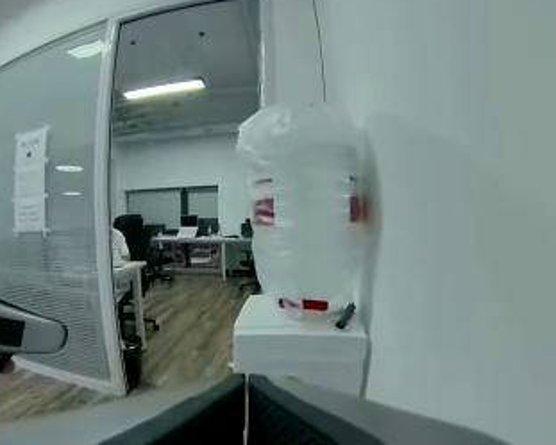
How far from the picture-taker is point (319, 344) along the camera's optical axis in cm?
50.7

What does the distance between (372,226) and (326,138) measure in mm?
198

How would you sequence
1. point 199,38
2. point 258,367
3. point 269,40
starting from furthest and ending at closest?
point 199,38, point 269,40, point 258,367

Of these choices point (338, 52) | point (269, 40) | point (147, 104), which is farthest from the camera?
point (147, 104)

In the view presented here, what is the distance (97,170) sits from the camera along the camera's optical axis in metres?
1.313

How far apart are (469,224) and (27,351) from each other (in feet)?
1.244

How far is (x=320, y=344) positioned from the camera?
0.507m

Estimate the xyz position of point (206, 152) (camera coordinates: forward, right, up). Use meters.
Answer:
(4.056, -1.089, 1.092)

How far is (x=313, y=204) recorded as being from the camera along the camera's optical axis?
1.761 feet

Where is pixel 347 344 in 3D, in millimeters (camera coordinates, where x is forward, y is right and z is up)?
(504, 142, -239)

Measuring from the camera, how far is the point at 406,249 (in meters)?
0.383

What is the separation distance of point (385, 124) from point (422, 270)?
0.267 m

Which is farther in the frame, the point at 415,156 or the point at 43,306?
the point at 43,306

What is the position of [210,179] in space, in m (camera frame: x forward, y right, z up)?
(4.053, -1.030, 0.667)

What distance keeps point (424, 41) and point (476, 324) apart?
32.1 centimetres

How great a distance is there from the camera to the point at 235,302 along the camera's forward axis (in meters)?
3.365

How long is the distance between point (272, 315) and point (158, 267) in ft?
13.277

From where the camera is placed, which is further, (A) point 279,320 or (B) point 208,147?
(B) point 208,147

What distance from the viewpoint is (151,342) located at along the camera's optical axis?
2093 mm

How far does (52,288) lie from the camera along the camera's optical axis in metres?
1.333

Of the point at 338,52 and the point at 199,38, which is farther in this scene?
the point at 199,38

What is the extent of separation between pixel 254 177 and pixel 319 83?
74.2cm

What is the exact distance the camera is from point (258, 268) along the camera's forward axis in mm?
614
